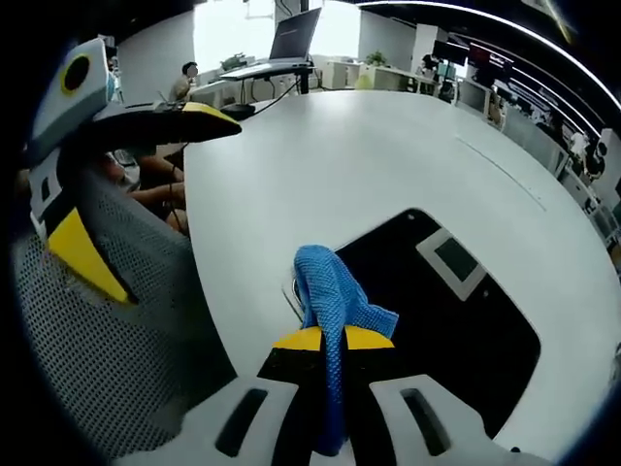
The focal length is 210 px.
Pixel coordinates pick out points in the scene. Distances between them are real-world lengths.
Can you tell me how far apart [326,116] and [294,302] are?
1.314 ft

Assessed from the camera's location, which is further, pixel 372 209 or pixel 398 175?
pixel 398 175

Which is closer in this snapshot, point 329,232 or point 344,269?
point 344,269

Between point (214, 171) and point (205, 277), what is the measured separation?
17.4 cm

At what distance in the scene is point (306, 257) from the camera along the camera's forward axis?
125mm

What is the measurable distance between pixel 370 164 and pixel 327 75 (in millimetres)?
4432

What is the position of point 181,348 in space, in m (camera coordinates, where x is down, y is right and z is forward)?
(0.088, -0.111, 0.116)

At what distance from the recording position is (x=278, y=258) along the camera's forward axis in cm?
16.8

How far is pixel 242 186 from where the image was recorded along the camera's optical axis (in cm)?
23.0

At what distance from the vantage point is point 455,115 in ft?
1.987

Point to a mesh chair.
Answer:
(107, 340)

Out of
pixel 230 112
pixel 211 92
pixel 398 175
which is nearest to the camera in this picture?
pixel 398 175

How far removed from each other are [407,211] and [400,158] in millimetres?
124

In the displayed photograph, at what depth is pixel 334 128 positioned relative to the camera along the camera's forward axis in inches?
13.62

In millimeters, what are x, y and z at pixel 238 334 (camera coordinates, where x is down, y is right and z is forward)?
(70, -60, 126)

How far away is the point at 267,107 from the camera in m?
0.450

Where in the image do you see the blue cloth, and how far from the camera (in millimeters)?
(333,291), 110 millimeters

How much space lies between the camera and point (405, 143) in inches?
12.68

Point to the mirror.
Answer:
(456, 330)

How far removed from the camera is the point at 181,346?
0.117 m
